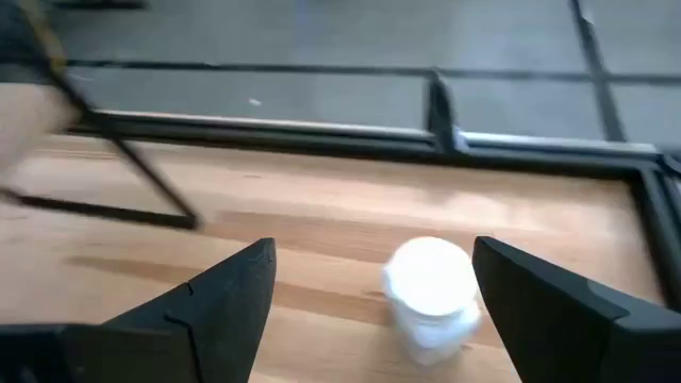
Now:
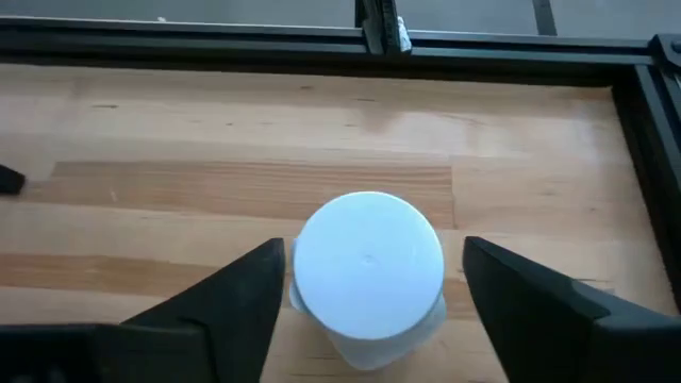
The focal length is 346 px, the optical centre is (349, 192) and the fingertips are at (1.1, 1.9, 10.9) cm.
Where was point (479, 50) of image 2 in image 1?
[518, 153]
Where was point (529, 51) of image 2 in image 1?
[558, 155]
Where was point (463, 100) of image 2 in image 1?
[505, 187]
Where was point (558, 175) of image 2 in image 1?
[580, 247]
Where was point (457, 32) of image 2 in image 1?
[505, 137]
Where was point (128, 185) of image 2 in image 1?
[266, 230]
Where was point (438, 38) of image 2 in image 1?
[489, 144]
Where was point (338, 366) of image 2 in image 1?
[403, 369]
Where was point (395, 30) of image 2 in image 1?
[454, 136]
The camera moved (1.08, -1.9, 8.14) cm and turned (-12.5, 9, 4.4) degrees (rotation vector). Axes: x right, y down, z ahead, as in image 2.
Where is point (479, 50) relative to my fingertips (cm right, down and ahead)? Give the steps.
Same point in image 1: (518, 153)
Lens distortion: small
With the camera's turn undone = (518, 153) rotated by (12.5, -9, -4.4) degrees = (455, 67)
Disparity in x = 455 - 479 = -24 px
Pixels from centre = 455 - 349 = 106 px
Depth = (focal length · move right - pixels from centre · move ahead) / disparity = (346 · 1.08 - 106 · 8.14) / (-24) = (373.68 - 862.84) / (-24) = -489.16 / (-24) = 20.4 cm
Right of the camera = (x - centre x) · depth / focal length = (479 - 349) · 20.4 / 346 = 7.7 cm
Down from the camera = (y - centre y) · depth / focal length = (50 - 192) · 20.4 / 346 = -8.4 cm
From the fingertips = (right, down, depth) - fingertips = (7.7, -8.4, 20.4) - (1.1, 1.9, 10.9) = (6.6, -10.3, 9.5) cm
Would the fingertips close on that exact spot? no
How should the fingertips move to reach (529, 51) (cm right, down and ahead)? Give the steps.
Same point in image 1: (558, 155)
Lens distortion: small
With the camera's turn undone = (558, 155) rotated by (12.5, -9, -4.4) degrees = (492, 68)
Disparity in x = 492 - 529 = -37 px
Pixels from centre = 492 - 349 = 143 px
Depth = (focal length · move right - pixels from centre · move ahead) / disparity = (346 · 1.08 - 143 · 8.14) / (-37) = (373.68 - 1164.02) / (-37) = -790.34 / (-37) = 21.4 cm
Right of the camera = (x - centre x) · depth / focal length = (529 - 349) · 21.4 / 346 = 11.1 cm
Down from the camera = (y - centre y) · depth / focal length = (51 - 192) · 21.4 / 346 = -8.7 cm
From the fingertips = (right, down, depth) - fingertips = (11.1, -8.7, 21.4) - (1.1, 1.9, 10.9) = (10.0, -10.6, 10.5) cm
Would the fingertips close on that exact spot? no
